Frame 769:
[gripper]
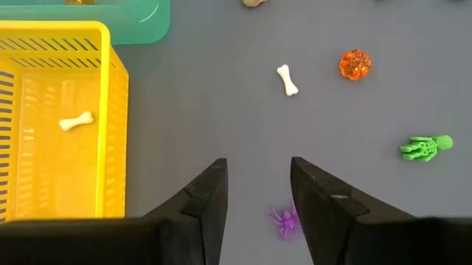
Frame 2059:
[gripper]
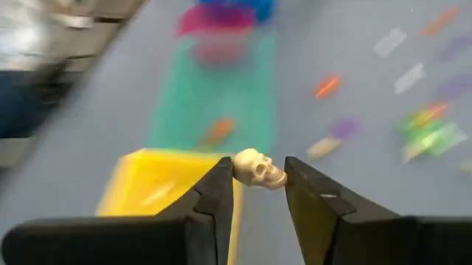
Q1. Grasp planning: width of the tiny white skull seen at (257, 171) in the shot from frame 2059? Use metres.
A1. 0.014 meters

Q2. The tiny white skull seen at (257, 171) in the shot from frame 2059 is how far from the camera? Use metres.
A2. 0.102 meters

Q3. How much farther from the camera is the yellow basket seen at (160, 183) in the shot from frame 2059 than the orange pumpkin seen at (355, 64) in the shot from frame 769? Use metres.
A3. 0.089 meters

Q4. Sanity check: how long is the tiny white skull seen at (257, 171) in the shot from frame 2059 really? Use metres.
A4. 0.024 meters

